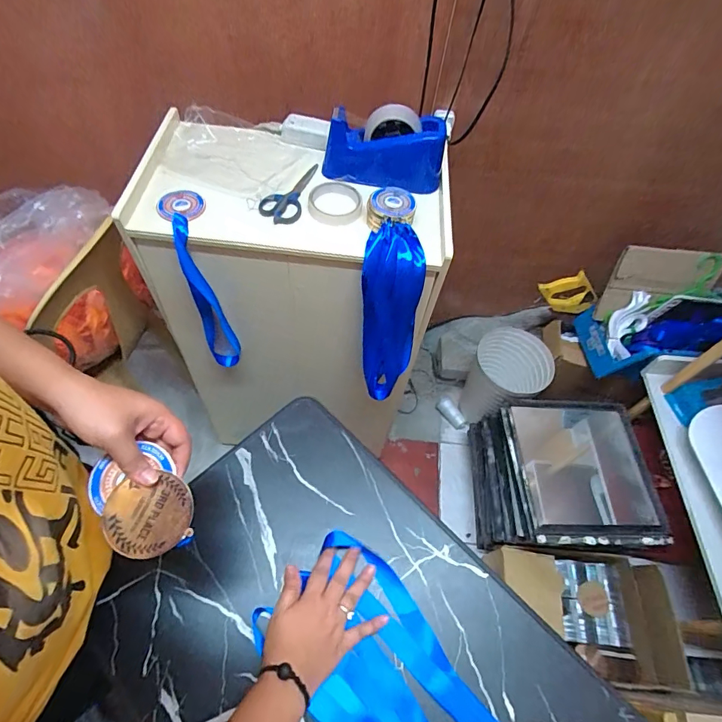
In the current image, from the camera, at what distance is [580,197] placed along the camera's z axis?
1.153 m

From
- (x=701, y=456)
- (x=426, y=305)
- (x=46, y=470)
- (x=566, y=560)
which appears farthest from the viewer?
(x=566, y=560)

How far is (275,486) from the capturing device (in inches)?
24.10

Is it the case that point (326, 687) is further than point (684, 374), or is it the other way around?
point (684, 374)

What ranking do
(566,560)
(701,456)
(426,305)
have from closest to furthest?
1. (426,305)
2. (701,456)
3. (566,560)

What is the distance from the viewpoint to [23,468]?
0.313 meters

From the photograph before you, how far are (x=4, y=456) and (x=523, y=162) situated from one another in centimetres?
114.8

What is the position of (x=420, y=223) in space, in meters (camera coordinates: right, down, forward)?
(0.115, -0.268, 0.845)

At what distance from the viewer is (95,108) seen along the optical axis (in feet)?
3.644

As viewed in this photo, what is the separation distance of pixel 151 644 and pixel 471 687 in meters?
0.376

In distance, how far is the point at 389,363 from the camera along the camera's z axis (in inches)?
33.81

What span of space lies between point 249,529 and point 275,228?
46.9 cm

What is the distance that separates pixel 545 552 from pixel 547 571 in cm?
5.2

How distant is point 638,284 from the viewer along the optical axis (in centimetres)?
114.9

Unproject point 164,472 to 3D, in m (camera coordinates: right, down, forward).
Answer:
(-0.185, 0.105, 0.410)

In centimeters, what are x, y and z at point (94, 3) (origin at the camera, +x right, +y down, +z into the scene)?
(-55.4, -74.4, 90.5)

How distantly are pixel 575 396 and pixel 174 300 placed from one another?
3.548ft

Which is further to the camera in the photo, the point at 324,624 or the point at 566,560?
the point at 566,560

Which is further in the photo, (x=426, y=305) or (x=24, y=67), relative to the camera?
(x=24, y=67)

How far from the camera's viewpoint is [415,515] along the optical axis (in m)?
0.603

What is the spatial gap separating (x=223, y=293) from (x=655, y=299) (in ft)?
3.616

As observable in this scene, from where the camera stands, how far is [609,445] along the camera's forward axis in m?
1.207

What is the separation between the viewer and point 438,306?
1541 mm
